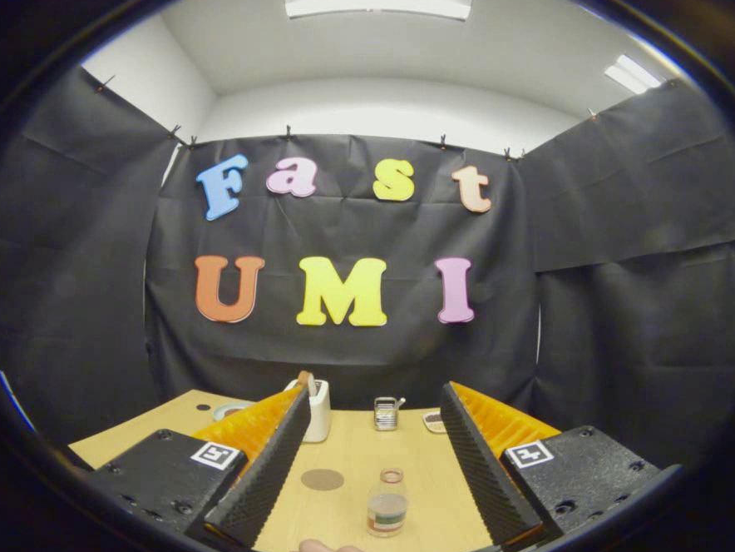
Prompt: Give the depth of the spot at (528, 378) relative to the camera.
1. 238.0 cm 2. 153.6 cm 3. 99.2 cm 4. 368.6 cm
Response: 3

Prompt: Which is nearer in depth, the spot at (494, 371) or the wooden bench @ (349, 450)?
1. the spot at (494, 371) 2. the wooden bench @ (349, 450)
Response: 2

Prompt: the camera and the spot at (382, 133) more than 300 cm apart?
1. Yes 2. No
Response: 2

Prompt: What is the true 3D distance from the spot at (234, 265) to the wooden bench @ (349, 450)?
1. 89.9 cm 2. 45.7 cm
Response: 1

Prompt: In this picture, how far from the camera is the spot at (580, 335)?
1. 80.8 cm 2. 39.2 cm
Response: 1

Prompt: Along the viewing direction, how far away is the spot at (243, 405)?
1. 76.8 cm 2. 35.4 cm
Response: 1

